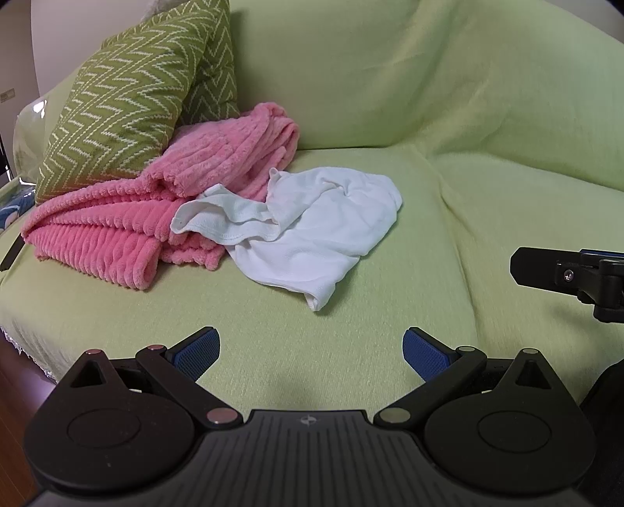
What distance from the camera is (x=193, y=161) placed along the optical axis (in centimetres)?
27.8

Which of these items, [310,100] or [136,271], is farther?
[310,100]

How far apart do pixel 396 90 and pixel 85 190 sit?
1.742ft

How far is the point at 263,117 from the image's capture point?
0.415m

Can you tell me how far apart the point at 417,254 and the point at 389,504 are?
27.7 centimetres

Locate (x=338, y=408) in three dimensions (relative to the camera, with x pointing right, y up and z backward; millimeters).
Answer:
(21, -95, -171)

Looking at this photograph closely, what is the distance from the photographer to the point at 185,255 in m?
0.272

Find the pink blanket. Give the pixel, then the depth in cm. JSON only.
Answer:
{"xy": [156, 218], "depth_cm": 25.7}

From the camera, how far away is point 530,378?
0.224 feet

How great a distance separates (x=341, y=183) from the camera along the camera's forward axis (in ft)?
1.190

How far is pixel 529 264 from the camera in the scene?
102 mm

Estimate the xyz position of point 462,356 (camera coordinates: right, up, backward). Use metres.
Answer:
(0.053, -0.031, -0.084)

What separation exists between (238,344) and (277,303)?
4.8 centimetres

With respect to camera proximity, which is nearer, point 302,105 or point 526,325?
point 526,325

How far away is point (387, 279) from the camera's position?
0.258 m

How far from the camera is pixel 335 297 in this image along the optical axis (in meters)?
0.242

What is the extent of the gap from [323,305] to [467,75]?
49.0cm

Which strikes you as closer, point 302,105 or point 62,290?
point 62,290

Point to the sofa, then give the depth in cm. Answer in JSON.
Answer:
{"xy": [390, 312], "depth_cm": 23.0}
